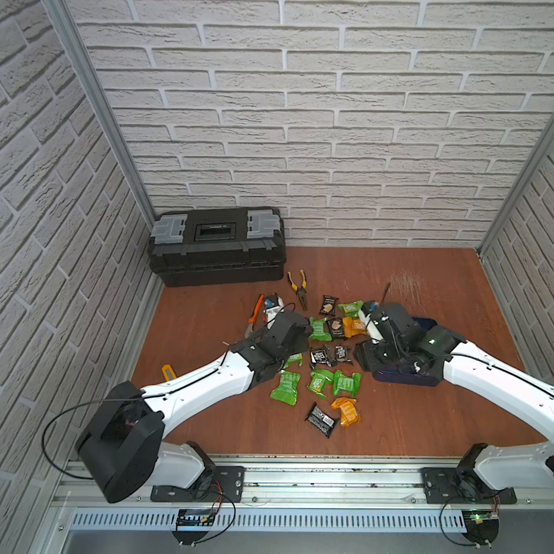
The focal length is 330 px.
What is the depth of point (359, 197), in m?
1.113
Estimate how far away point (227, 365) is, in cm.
56.2
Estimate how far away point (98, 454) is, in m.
0.435
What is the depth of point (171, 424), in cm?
45.5
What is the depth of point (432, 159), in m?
1.002
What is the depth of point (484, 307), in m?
1.076
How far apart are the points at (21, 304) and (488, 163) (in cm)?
122.0
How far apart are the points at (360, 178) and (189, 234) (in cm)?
55.8
